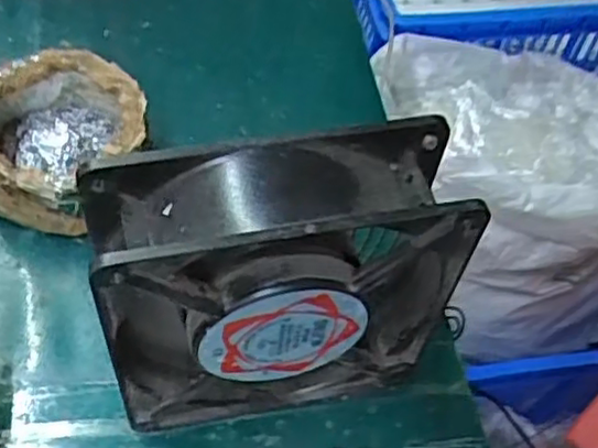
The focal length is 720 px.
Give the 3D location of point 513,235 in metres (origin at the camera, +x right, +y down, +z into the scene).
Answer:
(0.236, 0.017, 0.825)

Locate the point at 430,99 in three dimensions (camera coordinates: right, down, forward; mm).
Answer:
(164, -151, 968)

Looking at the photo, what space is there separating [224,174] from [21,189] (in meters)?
0.135

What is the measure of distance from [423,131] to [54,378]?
0.181m

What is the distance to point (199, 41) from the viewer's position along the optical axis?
0.429 m

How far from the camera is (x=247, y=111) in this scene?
407mm

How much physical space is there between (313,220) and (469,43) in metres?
0.915

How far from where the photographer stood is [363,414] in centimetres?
30.1

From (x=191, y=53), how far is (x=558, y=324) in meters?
0.747

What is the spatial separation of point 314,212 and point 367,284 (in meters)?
0.038

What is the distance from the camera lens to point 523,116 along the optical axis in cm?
86.6

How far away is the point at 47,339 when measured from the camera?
1.003 ft

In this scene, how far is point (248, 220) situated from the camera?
21.2 centimetres

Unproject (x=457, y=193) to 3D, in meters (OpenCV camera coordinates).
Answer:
(0.167, -0.028, 0.797)

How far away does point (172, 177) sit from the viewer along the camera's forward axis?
222mm

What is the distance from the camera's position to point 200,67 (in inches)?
16.45

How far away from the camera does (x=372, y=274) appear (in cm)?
23.6
